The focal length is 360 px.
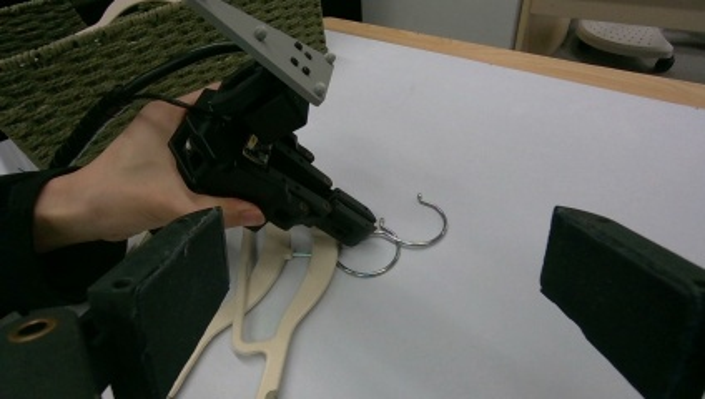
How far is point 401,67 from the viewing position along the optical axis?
0.464 metres

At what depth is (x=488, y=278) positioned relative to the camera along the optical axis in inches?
9.10

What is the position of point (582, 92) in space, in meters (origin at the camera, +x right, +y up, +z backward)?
(0.238, 0.110, -0.370)

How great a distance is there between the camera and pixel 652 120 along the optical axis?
0.323 m

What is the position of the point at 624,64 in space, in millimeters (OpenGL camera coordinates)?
(1180, 585, -1551)

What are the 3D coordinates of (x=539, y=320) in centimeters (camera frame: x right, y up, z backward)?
(10.8, -7.0, -20.7)

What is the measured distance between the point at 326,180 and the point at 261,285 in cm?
8.4

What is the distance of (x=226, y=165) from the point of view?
0.634ft

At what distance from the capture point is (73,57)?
0.321 m

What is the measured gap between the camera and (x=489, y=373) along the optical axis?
0.190 meters

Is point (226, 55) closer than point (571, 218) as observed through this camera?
No

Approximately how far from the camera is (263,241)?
27.6 centimetres

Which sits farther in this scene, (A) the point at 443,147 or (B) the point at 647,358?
(A) the point at 443,147

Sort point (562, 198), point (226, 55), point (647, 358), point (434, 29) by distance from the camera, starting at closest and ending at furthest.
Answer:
point (647, 358) < point (562, 198) < point (226, 55) < point (434, 29)

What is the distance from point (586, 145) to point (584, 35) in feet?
5.557

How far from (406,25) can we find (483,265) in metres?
1.622

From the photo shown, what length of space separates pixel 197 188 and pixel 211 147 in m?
0.026

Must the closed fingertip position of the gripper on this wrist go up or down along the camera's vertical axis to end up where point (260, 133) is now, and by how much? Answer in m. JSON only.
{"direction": "up", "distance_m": 0.043}

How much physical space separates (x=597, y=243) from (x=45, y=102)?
419 millimetres

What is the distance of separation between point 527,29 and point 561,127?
1.275 m

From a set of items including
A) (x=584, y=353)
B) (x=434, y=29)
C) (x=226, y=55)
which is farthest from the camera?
(x=434, y=29)

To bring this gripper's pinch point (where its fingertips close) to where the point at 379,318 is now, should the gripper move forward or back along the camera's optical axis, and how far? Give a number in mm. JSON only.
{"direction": "forward", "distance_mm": 108}

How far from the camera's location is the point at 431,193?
0.293 meters

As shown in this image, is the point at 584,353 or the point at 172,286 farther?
the point at 584,353

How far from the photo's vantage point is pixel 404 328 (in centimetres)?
21.4

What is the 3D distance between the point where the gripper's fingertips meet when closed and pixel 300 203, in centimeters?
11.6

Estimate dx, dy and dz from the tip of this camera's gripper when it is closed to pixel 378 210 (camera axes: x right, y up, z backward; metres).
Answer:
(0.012, -0.002, -0.175)
